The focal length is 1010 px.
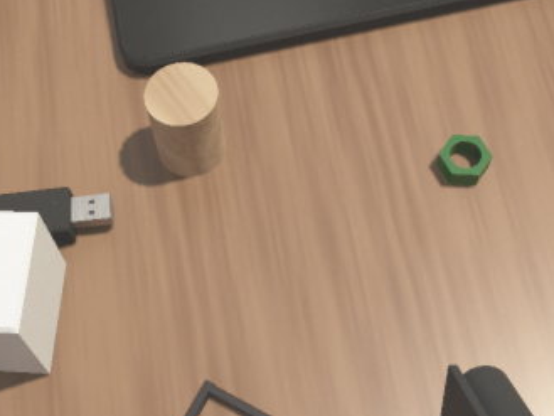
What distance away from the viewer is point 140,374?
0.28 metres

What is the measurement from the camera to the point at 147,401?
0.28 meters

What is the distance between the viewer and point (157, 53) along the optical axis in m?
0.32

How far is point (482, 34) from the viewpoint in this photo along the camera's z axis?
327 mm

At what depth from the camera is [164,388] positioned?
28.0cm

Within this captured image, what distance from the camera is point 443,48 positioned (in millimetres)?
326

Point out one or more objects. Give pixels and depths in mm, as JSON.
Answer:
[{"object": "cylinder", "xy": [186, 118], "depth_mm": 282}, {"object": "plug", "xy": [56, 209], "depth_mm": 292}]

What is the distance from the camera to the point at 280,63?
325mm
